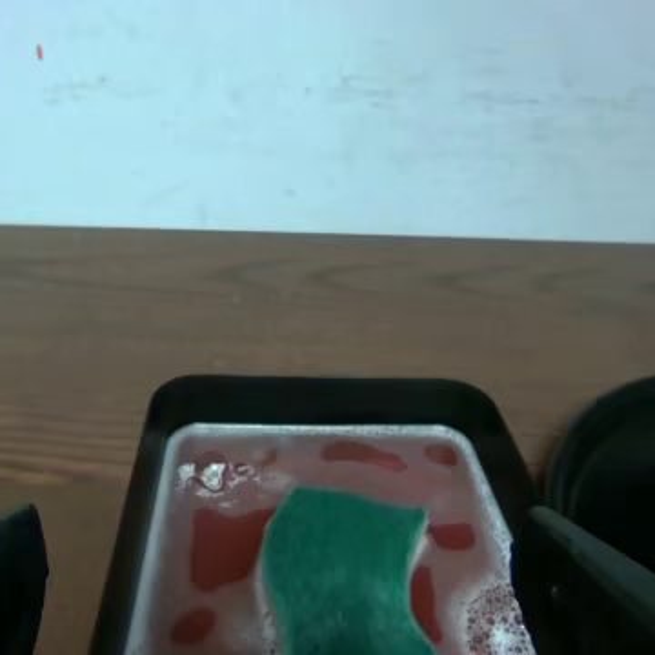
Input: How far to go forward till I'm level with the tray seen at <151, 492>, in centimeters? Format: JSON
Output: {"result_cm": 15.6}
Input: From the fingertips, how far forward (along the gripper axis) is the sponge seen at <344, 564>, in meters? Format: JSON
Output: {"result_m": 0.104}
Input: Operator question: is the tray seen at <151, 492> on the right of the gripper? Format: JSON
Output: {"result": false}
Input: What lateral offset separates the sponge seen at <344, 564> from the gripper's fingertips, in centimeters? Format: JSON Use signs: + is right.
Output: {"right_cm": 2.6}
